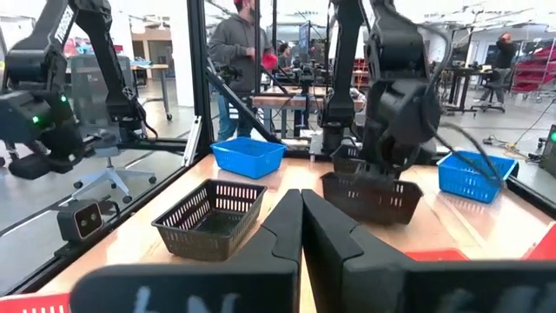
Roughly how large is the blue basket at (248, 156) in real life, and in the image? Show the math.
Real size ≈ 16.8 cm
Opposite edges: (213, 151), (279, 163)
Size in pixels = √((279 - 213)² + (163 - 151)²) = 67 px
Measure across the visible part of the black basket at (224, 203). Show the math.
Real size ≈ 17.1 cm
Opposite edges: (173, 253), (259, 186)
Size in pixels = √((259 - 173)² + (253 - 186)²) = 109 px
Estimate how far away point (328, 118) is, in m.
0.732
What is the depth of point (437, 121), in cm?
35.3
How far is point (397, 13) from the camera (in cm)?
40.9
